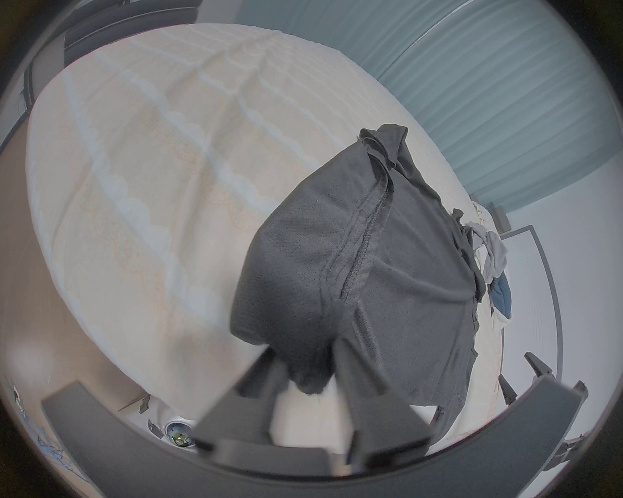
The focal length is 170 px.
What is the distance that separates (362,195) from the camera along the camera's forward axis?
163 millimetres

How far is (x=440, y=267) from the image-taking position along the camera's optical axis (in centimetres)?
23.0

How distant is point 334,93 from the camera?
250 mm

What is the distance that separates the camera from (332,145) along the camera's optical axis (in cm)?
17.9

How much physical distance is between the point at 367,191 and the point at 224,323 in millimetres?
174

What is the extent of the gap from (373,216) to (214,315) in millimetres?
153

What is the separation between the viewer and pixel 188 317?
7.2cm

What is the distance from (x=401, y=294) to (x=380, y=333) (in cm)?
5.0

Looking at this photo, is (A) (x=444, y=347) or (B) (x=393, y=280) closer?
(B) (x=393, y=280)

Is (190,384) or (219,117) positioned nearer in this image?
(190,384)

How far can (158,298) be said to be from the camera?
6.8 cm

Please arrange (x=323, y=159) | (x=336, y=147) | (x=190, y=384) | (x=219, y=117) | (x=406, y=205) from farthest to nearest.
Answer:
(x=406, y=205) > (x=336, y=147) > (x=323, y=159) > (x=219, y=117) > (x=190, y=384)

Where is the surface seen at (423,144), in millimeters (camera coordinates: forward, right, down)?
(532, 456, -419)

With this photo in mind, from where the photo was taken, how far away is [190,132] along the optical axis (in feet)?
0.330

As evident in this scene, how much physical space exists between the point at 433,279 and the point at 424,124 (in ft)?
4.885

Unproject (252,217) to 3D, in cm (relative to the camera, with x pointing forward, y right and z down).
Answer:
(10.6, -3.8, -2.0)

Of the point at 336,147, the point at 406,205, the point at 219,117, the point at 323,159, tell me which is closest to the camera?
the point at 219,117

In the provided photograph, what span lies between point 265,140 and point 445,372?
0.376 meters

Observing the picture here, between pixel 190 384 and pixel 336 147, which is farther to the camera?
pixel 336 147

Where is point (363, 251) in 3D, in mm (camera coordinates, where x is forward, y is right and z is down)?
(139, 45, 2)

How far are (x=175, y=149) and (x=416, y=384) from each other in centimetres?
31.8

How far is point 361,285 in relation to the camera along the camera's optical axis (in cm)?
12.9

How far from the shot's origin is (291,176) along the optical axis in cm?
13.3
